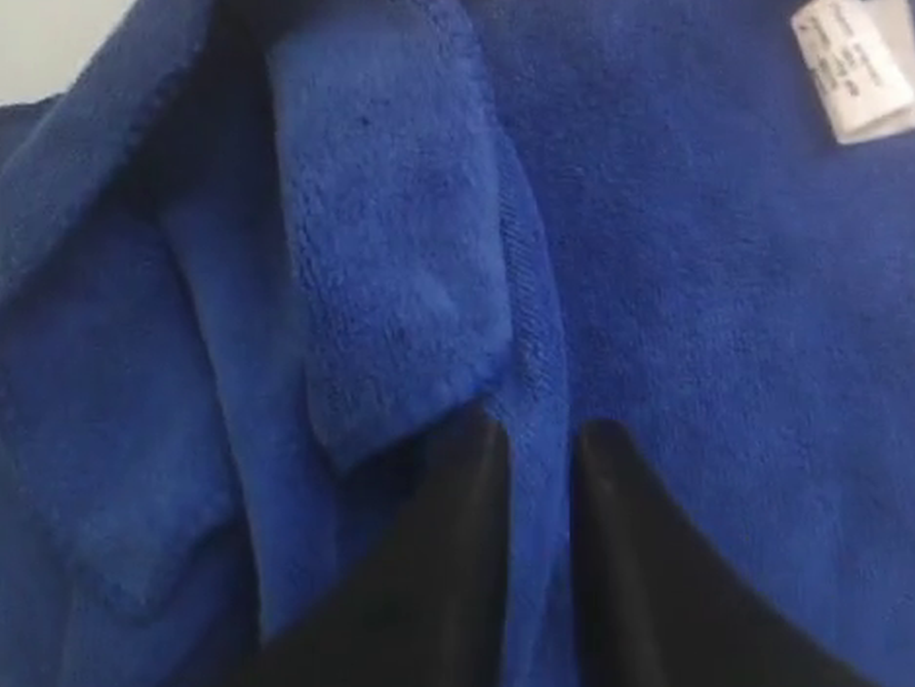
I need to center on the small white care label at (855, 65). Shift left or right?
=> right
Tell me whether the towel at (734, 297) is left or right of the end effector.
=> right
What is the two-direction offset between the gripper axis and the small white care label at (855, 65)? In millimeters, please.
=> 60 to the right, 40 up
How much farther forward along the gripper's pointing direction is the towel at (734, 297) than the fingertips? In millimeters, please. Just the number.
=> 64
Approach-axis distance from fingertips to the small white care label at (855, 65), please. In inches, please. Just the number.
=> 3.0
